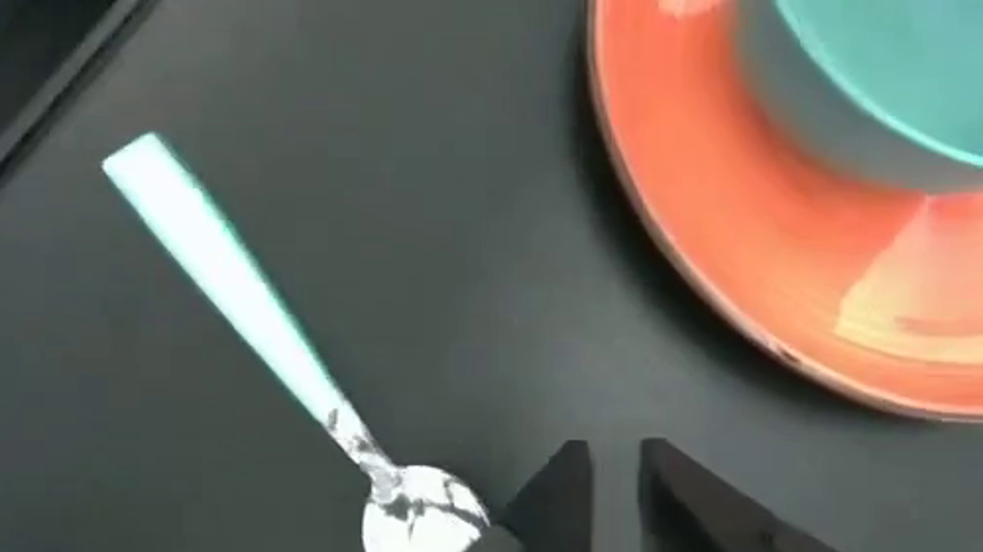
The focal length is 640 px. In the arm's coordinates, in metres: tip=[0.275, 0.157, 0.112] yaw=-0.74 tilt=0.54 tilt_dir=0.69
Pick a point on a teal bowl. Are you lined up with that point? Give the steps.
Teal bowl: at (938, 95)
Going straight down, the gripper lands at: (554, 467)
Offset right in the picture ≈ 0.135 m
Offset up in the picture ≈ 0.130 m
Picture right, in the arm's axes = (cos(yaw), sin(yaw)) = (cos(-0.74), sin(-0.74)) = (0.738, -0.674)
Picture up, in the arm's axes = (-sin(yaw), cos(yaw)) = (0.674, 0.738)
Move = offset right · picture right + offset up · picture up = 0.135 · (0.738, -0.674) + 0.130 · (0.674, 0.738) = (0.187, 0.005) m
Target = tip + move = (0.275, 0.157) + (0.187, 0.005) = (0.462, 0.162) m
Distance to move = √(0.187² + 0.005²) = 0.187 m
Lined up (within 0.02 m)? 0.187 ≥ 0.02, so no
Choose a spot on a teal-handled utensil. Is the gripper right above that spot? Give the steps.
Teal-handled utensil: at (423, 523)
Going straight down, the gripper lands at: (554, 467)
Offset right in the picture ≈ -0.044 m
Offset up in the picture ≈ -0.019 m
Picture right, in the arm's axes = (cos(yaw), sin(yaw)) = (cos(-0.74), sin(-0.74)) = (0.738, -0.674)
Picture up, in the arm's axes = (-sin(yaw), cos(yaw)) = (0.674, 0.738)
Move = offset right · picture right + offset up · picture up = -0.044 · (0.738, -0.674) + (-0.019) · (0.674, 0.738) = (-0.045, 0.016) m
Target = tip + move = (0.275, 0.157) + (-0.045, 0.016) = (0.230, 0.173) m
Distance to move = √((-0.045)² + 0.016²) = 0.048 m
Lined up (within 0.02 m)? 0.048 ≥ 0.02, so no
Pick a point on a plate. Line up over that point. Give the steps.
Plate: at (966, 305)
Going straight down, the gripper lands at: (554, 467)
Offset right in the picture ≈ 0.146 m
Offset up in the picture ≈ 0.056 m
Picture right, in the arm's axes = (cos(yaw), sin(yaw)) = (cos(-0.74), sin(-0.74)) = (0.738, -0.674)
Picture up, in the arm's axes = (-sin(yaw), cos(yaw)) = (0.674, 0.738)
Move = offset right · picture right + offset up · picture up = 0.146 · (0.738, -0.674) + 0.056 · (0.674, 0.738) = (0.145, -0.057) m
Target = tip + move = (0.275, 0.157) + (0.145, -0.057) = (0.420, 0.100) m
Distance to move = √(0.145² + (-0.057)²) = 0.156 m
Lined up already (within 0.02 m)? 0.156 ≥ 0.02, so no
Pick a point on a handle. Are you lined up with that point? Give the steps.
Handle: at (162, 189)
Going straight down, the gripper lands at: (554, 467)
Offset right in the picture ≈ -0.136 m
Offset up in the picture ≈ 0.094 m
Picture right, in the arm's axes = (cos(yaw), sin(yaw)) = (cos(-0.74), sin(-0.74)) = (0.738, -0.674)
Picture up, in the arm's axes = (-sin(yaw), cos(yaw)) = (0.674, 0.738)
Move = offset right · picture right + offset up · picture up = -0.136 · (0.738, -0.674) + 0.094 · (0.674, 0.738) = (-0.037, 0.161) m
Target = tip + move = (0.275, 0.157) + (-0.037, 0.161) = (0.238, 0.318) m
Distance to move = √((-0.037)² + 0.161²) = 0.165 m
Lined up (within 0.02 m)? 0.165 ≥ 0.02, so no
